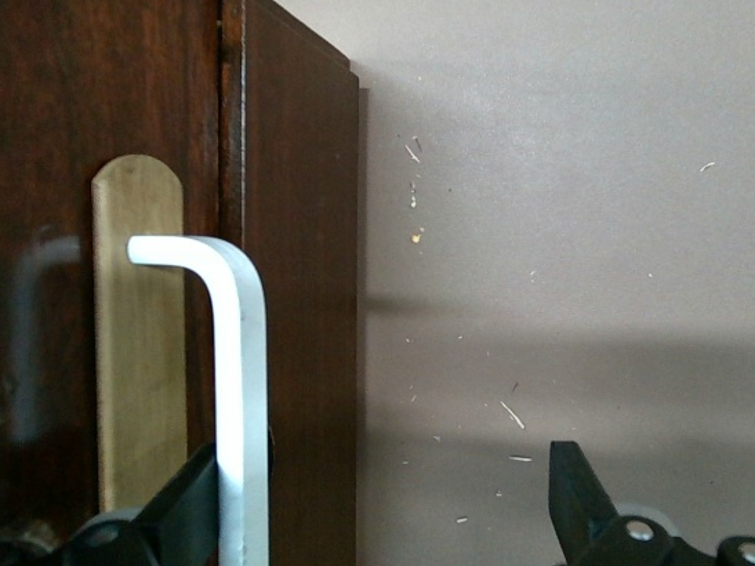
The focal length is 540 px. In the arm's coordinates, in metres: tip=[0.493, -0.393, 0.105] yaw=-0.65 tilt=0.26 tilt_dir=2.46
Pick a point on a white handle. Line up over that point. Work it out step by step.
White handle: at (231, 276)
Spot straight below the gripper: (464, 357)
Error right in the picture: about -0.029 m
Error up in the picture: about 0.060 m
Picture right, in the arm's axes = (cos(yaw), sin(yaw)) = (cos(-0.65), sin(-0.65)) = (0.796, -0.605)
Picture up, in the arm's axes = (-sin(yaw), cos(yaw)) = (0.605, 0.796)
Move = error right * picture right + error up * picture up = -0.029 * (0.796, -0.605) + 0.060 * (0.605, 0.796) = (0.013, 0.065) m
Goal = tip + move = (0.493, -0.393) + (0.013, 0.065) = (0.506, -0.328) m
Distance to move = sqrt(0.013^2 + 0.065^2) = 0.066 m
Lined up already (within 0.02 m)? 0.066 >= 0.02, so no
